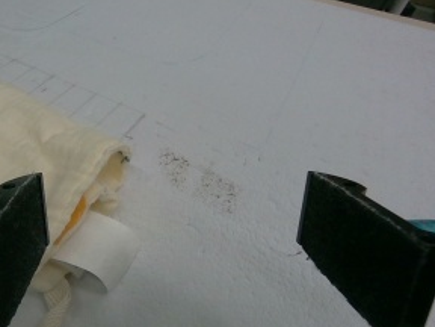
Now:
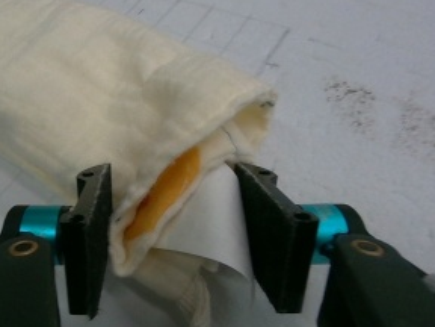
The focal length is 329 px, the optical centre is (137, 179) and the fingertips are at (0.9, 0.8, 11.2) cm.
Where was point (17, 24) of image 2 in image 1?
out of view
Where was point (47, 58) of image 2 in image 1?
out of view
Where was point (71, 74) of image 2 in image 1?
out of view
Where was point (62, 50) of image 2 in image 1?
out of view
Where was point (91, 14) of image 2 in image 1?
[6, 93]
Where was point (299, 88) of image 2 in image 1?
[143, 154]
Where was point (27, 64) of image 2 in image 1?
out of view
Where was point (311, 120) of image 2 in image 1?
[147, 176]
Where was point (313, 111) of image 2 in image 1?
[149, 170]
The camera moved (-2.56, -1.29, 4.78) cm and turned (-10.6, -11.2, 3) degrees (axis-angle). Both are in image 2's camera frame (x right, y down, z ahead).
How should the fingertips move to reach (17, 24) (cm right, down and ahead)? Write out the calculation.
Match in image 1: out of view, so can't triangulate
Depth ≈ 13.6 cm
Right of the camera = (x - centre x) * depth / focal length = (17 - 137) * 13.6 / 329 = -5.0 cm
Down from the camera = (y - centre y) * depth / focal length = (24 - 179) * 13.6 / 329 = -6.4 cm
From the fingertips = (right, down, depth) - fingertips = (-5.0, -6.4, 13.6) - (0.9, 0.8, 11.2) = (-5.9, -7.2, 2.4) cm
Would the fingertips close on that exact spot? no
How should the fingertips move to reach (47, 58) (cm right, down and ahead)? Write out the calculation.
Match in image 1: out of view, so can't triangulate
Depth ≈ 12.0 cm
Right of the camera = (x - centre x) * depth / focal length = (47 - 137) * 12.0 / 329 = -3.3 cm
Down from the camera = (y - centre y) * depth / focal length = (58 - 179) * 12.0 / 329 = -4.4 cm
From the fingertips = (right, down, depth) - fingertips = (-3.3, -4.4, 12.0) - (0.9, 0.8, 11.2) = (-4.2, -5.2, 0.8) cm
Would the fingertips close on that exact spot? no
